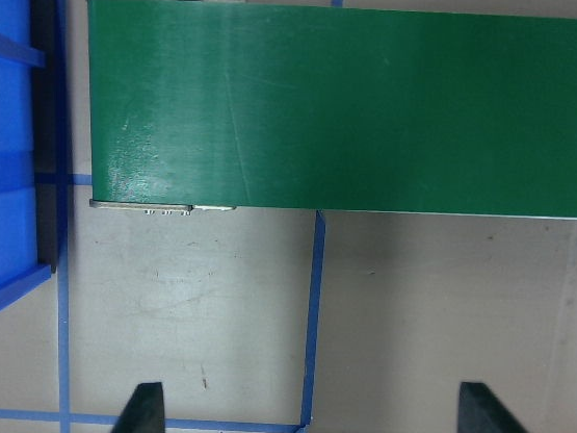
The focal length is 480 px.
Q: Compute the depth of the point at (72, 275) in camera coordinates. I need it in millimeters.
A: It's roughly 451 mm from the lens.
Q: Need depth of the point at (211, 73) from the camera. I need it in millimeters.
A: It's roughly 360 mm from the lens.
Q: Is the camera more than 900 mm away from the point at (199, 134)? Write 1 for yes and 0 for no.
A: 0
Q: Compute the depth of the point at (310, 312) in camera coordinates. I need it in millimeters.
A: It's about 463 mm away.
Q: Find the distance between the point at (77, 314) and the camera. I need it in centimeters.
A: The camera is 45.7 cm from the point at (77, 314).
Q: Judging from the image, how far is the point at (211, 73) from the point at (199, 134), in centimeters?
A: My estimate is 4.6 cm.
